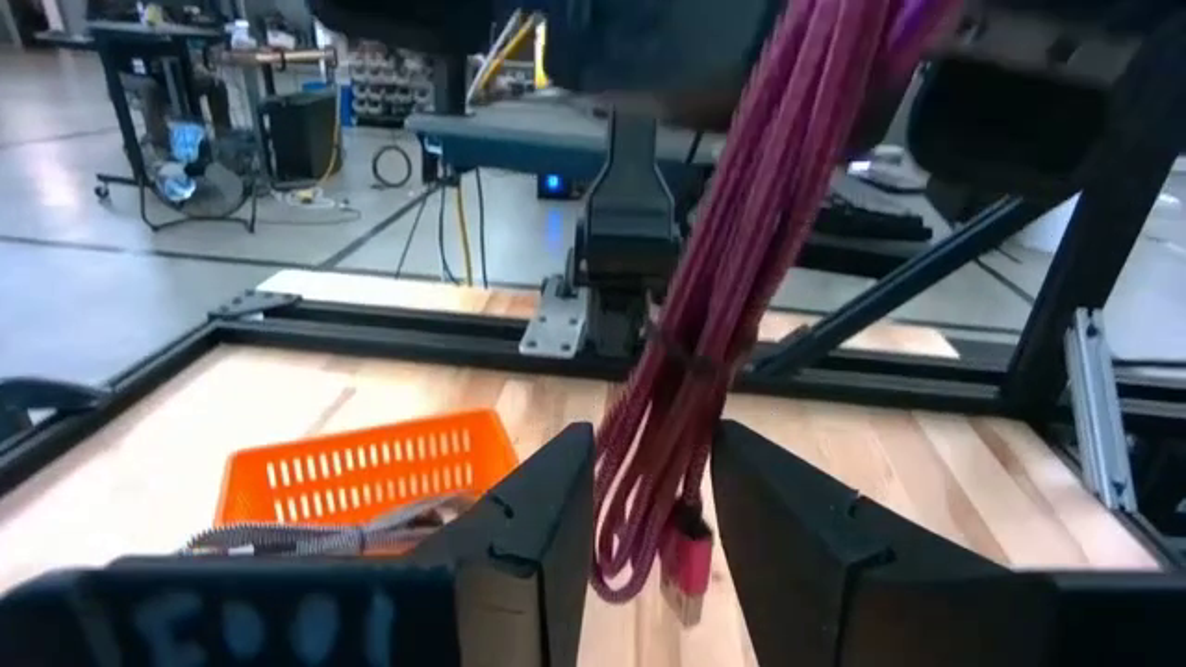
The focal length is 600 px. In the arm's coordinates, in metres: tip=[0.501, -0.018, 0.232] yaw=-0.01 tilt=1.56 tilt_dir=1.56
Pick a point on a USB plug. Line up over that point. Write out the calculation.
USB plug: pixel (690, 554)
Going straight down, the gripper lands at: (653, 442)
Gap right in the picture ≈ 0.010 m
Gap up in the picture ≈ -0.002 m
Picture right, in the arm's axes = (cos(yaw), sin(yaw)) = (cos(-0.01), sin(-0.01)) = (1.000, -0.010)
Picture up, in the arm's axes = (-sin(yaw), cos(yaw)) = (0.010, 1.000)
Move = gap right * picture right + gap up * picture up = 0.010 * (1.000, -0.010) + (-0.002) * (0.010, 1.000) = (0.010, -0.002) m
Goal = tip + move = (0.501, -0.018) + (0.010, -0.002) = (0.511, -0.020) m
Length of the move = sqrt(0.010^2 + (-0.002)^2) = 0.010 m
Lined up before moving (within 0.02 m)? 0.010 < 0.02, so yes
